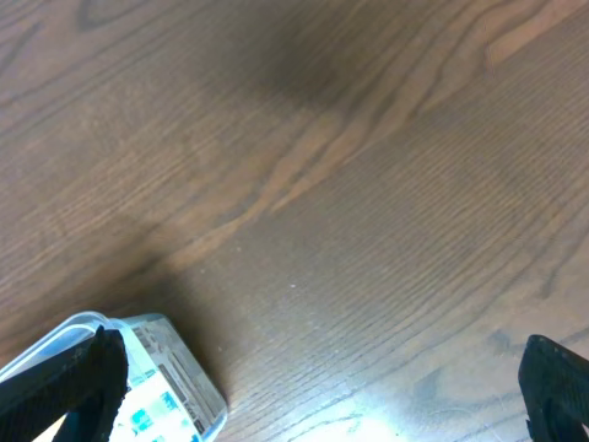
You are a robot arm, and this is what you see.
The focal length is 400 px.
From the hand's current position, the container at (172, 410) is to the left.
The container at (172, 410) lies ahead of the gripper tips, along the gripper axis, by 0.122 m.
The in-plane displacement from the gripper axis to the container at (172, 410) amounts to 0.105 m to the left and 0.164 m down.
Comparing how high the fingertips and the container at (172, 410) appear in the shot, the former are higher.
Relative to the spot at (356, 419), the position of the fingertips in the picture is higher.
